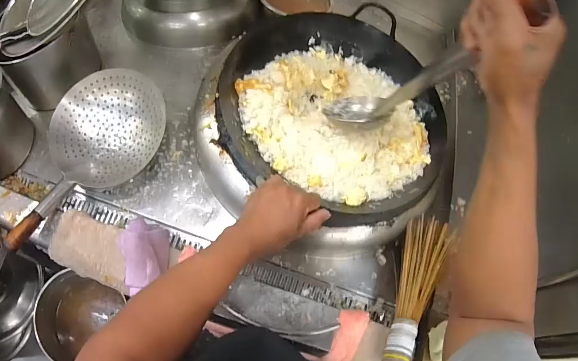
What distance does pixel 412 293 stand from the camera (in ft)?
1.940

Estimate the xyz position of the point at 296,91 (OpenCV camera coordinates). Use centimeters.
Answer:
(1.7, -17.8, 69.5)

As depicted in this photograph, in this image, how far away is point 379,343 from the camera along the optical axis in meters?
0.578

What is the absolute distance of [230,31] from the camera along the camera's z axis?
864 mm

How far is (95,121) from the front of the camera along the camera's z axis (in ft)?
2.197

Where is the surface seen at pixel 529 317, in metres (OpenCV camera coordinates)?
(0.250, 0.123, 0.277)

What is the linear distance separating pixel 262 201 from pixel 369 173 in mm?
251

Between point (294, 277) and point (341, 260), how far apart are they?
10.3 centimetres

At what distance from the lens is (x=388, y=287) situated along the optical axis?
0.667 meters

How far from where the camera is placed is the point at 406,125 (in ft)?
2.184

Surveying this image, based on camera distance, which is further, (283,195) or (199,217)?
(199,217)

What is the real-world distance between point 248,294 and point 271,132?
0.940 ft

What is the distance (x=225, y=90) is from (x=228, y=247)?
12.17 inches

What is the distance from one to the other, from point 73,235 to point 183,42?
550 millimetres

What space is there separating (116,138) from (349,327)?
591 millimetres

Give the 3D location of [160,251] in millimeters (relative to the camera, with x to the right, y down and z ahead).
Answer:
(-211, 115, 547)

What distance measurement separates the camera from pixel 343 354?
0.555m

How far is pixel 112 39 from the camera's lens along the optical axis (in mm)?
814

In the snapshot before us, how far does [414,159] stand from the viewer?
0.642 meters
